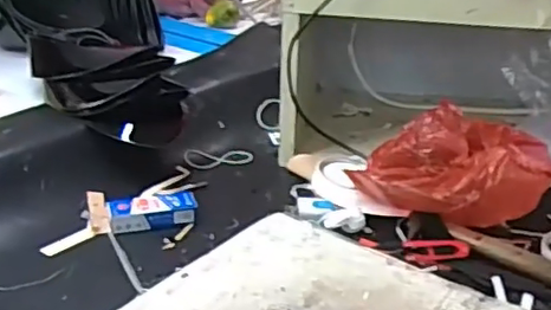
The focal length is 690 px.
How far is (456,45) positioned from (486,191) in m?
0.360

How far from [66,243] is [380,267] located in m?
0.349

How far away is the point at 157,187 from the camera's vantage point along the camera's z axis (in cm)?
91.6

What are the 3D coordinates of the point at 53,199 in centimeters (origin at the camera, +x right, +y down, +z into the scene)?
(-28.0, 5.6, 85.3)

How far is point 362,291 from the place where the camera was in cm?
67.3

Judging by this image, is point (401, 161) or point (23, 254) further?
point (401, 161)

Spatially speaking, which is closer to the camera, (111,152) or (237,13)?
(111,152)

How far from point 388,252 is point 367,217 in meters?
0.079

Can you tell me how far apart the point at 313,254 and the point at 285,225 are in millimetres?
70

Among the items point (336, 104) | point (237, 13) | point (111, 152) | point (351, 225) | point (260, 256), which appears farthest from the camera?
point (237, 13)

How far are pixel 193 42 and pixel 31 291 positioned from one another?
780mm

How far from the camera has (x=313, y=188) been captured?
889 millimetres

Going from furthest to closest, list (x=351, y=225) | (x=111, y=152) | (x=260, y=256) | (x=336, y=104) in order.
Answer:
(x=336, y=104) > (x=111, y=152) > (x=351, y=225) > (x=260, y=256)

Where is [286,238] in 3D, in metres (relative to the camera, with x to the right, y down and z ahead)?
(0.012, 0.091, 0.760)

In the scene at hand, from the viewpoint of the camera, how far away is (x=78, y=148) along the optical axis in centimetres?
88.6

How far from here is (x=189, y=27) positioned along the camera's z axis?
4.647 feet

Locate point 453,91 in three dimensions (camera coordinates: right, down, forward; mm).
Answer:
(278, -99, 1129)

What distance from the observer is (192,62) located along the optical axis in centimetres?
120.6

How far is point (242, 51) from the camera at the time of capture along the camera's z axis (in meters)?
1.243

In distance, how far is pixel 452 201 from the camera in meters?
0.764

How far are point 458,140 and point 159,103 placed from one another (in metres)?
0.390

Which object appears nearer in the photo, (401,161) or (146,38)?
(401,161)

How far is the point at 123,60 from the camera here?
0.943 m
